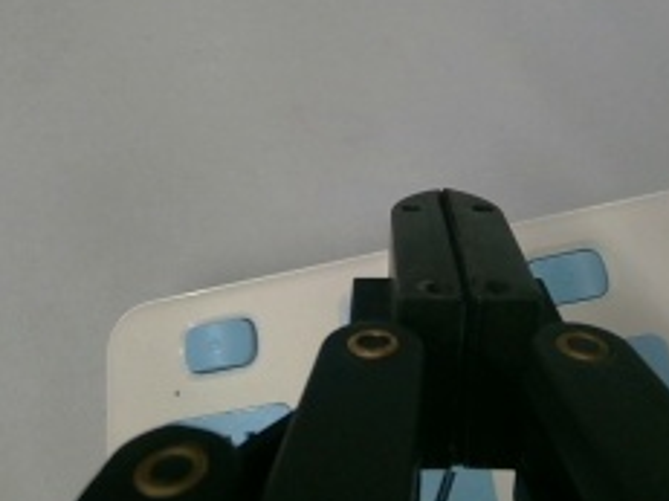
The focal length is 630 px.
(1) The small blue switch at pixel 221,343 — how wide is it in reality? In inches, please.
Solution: about 0.4 in
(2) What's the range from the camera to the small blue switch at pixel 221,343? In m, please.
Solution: about 0.154 m
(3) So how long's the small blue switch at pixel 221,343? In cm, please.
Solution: about 1.8 cm
